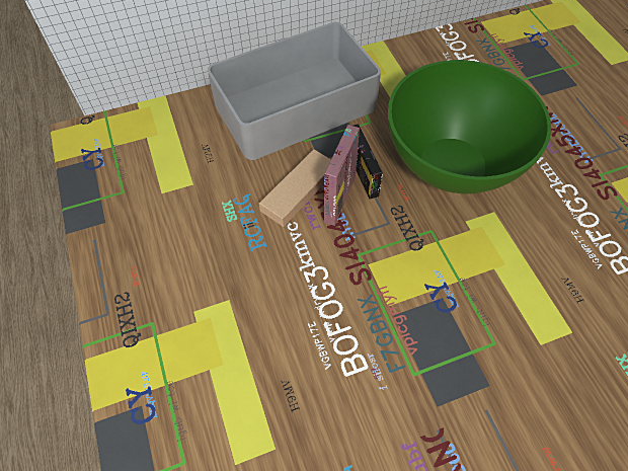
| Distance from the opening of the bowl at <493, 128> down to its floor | 3 inches |
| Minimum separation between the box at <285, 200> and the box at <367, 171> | 1 inch |
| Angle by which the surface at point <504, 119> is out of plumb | 31 degrees |
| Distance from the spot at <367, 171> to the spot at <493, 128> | 7 inches |
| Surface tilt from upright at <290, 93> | 90 degrees |
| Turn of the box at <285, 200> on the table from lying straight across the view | 52 degrees |
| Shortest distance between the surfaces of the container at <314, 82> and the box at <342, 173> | 3 inches |
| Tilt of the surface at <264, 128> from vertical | 0 degrees |
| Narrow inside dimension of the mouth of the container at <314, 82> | 4 inches |
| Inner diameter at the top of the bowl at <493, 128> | 6 inches |
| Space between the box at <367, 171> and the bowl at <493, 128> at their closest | 1 inch |
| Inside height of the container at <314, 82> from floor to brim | 2 inches |
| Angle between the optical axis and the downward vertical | 31 degrees |
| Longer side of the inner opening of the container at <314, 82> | 7 inches |
